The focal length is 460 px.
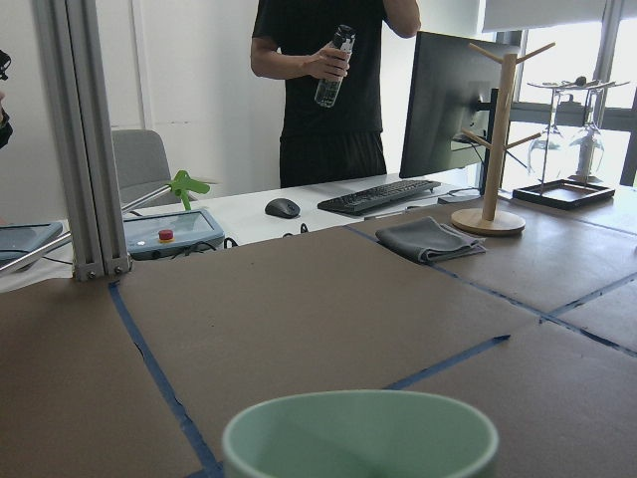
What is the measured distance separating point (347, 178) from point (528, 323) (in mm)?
1235

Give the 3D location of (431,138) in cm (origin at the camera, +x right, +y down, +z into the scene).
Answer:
(27.0, -24.7, 111.3)

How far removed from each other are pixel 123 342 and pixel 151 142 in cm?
197.6

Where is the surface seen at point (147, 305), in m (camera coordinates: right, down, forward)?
(-0.201, 0.075, 0.545)

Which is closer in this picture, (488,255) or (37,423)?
(37,423)

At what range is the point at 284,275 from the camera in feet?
2.068

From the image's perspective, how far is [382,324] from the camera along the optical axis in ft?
1.657

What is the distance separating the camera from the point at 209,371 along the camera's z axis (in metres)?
0.423

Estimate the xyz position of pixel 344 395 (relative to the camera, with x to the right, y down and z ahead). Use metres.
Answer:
(0.011, 0.066, 0.198)

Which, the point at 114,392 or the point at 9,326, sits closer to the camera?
the point at 114,392

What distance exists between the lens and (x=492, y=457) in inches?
6.99

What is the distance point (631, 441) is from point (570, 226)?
58.5 centimetres

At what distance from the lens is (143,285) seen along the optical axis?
0.596 metres

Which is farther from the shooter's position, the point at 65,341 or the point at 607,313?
the point at 607,313

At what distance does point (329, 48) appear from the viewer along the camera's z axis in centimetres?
123.1

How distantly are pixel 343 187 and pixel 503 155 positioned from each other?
834 millimetres

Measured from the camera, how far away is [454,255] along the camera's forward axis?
693 mm

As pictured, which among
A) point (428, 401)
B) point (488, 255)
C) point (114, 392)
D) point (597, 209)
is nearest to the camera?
point (428, 401)

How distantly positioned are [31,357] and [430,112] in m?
0.926

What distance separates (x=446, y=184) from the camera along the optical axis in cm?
160.6

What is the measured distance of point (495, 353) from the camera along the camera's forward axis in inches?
17.83

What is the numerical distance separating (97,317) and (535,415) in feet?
1.472

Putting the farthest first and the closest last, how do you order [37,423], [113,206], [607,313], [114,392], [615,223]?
[615,223]
[113,206]
[607,313]
[114,392]
[37,423]
